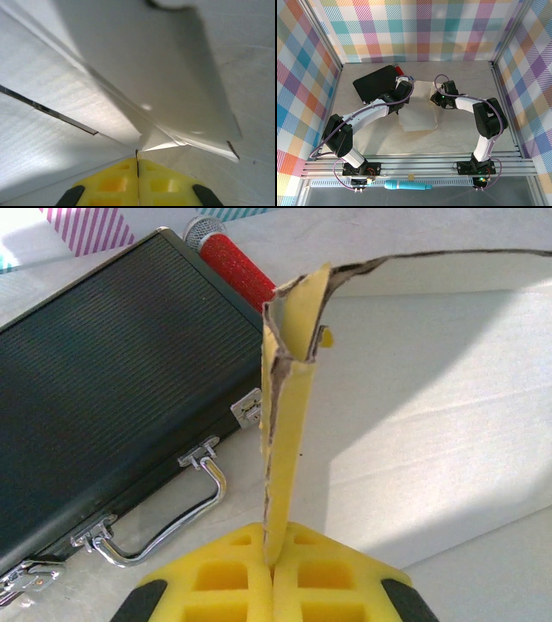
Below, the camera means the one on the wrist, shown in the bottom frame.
range to the metal handle near (x=166, y=530) - 25.6cm
distant one of the red microphone near (x=237, y=268), the surface at (x=379, y=563) - The red microphone near (x=237, y=268)
depth to the surface at (x=149, y=418) - 23.4cm
the surface at (x=239, y=441)-the surface at (x=103, y=406) closer to camera - The surface at (x=103, y=406)
measured depth of the surface at (x=145, y=343) - 26.4cm
camera range to the surface at (x=270, y=237) - 38.9cm
the surface at (x=227, y=543) observed depth - 7.9cm
